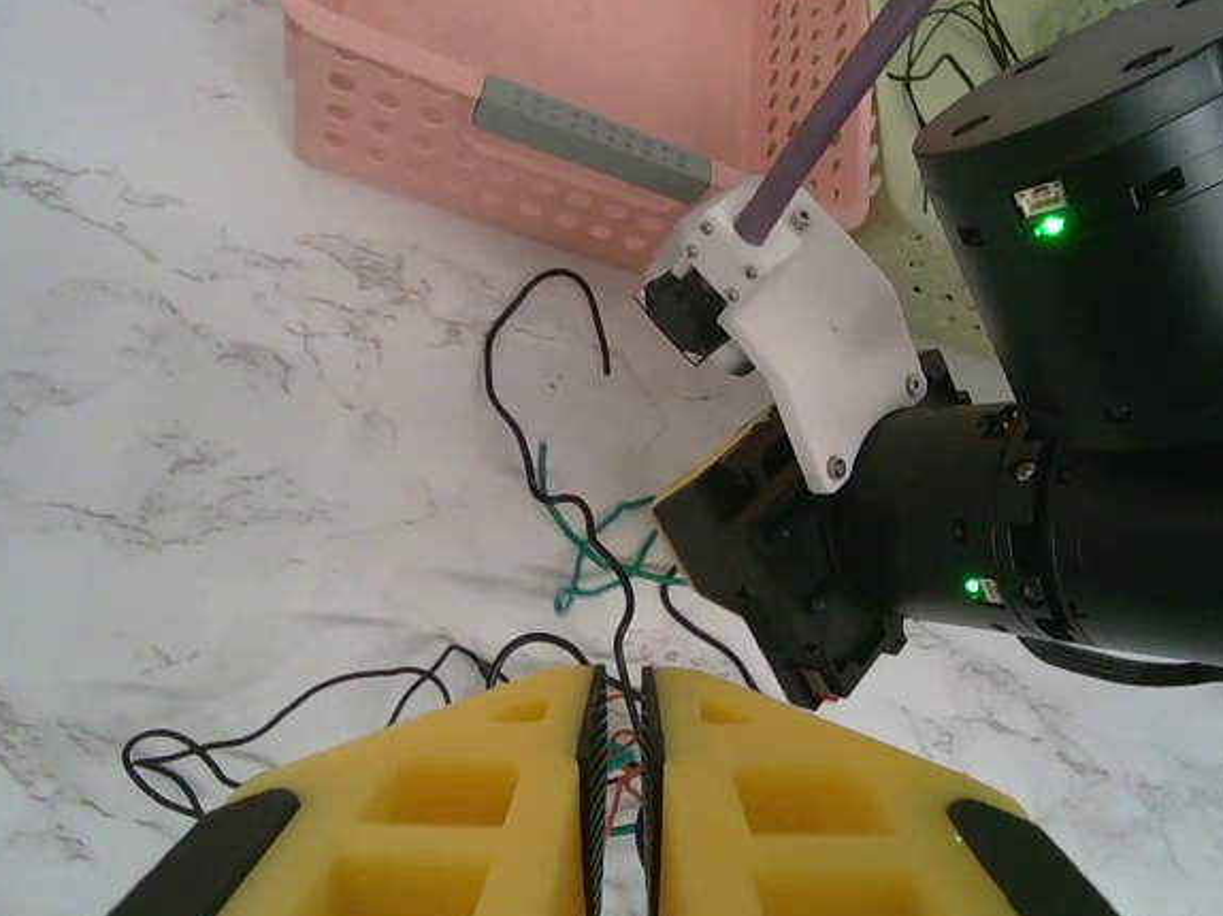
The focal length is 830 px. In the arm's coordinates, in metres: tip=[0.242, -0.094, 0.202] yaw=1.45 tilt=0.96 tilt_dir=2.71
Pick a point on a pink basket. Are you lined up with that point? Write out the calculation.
Pink basket: pixel (467, 37)
Where the gripper would land if lowered straight down: (387, 755)
Error right in the picture ≈ -0.001 m
Error up in the picture ≈ 0.294 m
Picture right, in the arm's axes = (cos(yaw), sin(yaw)) = (cos(1.45), sin(1.45)) = (0.121, 0.993)
Picture up, in the arm's axes = (-sin(yaw), cos(yaw)) = (-0.993, 0.121)
Move = error right · picture right + error up · picture up = -0.001 · (0.121, 0.993) + 0.294 · (-0.993, 0.121) = (-0.292, 0.035) m
New position = tip + move = (0.242, -0.094) + (-0.292, 0.035) = (-0.050, -0.059) m
Length of the move = √((-0.292)² + 0.035²) = 0.294 m
Lined up (within 0.02 m)? 0.294 ≥ 0.02, so no
